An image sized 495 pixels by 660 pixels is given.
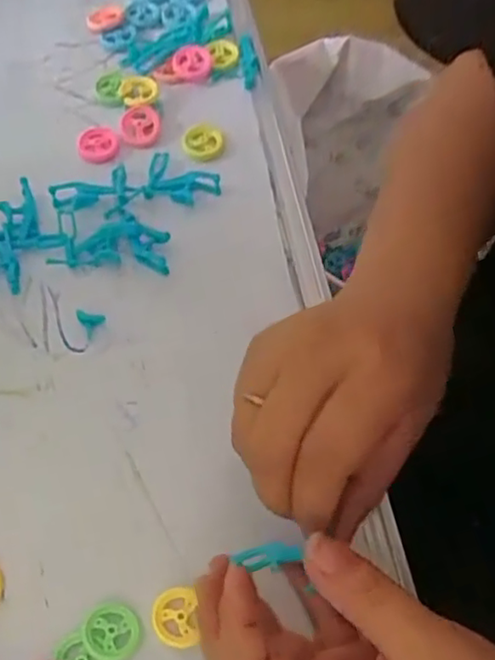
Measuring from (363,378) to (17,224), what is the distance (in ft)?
0.920

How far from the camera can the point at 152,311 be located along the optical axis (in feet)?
1.273

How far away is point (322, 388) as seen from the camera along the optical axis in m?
0.239

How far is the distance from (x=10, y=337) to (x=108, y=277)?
7.5 cm

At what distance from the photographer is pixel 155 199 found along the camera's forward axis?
0.434m

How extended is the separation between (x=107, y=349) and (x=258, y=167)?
7.09 inches

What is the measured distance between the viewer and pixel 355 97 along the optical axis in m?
0.788

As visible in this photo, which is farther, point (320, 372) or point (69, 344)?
point (69, 344)

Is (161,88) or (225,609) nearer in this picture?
(225,609)

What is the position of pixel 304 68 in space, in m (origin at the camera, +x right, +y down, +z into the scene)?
(0.057, -0.278, 0.766)

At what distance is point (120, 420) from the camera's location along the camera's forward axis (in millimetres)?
345

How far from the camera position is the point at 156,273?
404 mm

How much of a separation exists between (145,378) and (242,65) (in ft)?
0.900

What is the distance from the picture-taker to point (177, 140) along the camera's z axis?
1.546ft

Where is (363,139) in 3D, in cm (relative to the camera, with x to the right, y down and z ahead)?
(13.8, -22.1, 83.8)

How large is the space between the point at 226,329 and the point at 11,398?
141mm

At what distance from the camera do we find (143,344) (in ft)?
1.222

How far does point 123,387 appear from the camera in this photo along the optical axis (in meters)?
0.355

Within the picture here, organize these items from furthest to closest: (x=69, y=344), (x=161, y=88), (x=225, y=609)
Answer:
(x=161, y=88) → (x=69, y=344) → (x=225, y=609)

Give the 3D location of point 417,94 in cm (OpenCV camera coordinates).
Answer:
(18.9, -25.5, 79.8)

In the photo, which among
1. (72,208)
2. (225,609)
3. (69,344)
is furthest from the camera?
(72,208)

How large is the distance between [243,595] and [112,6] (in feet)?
1.607
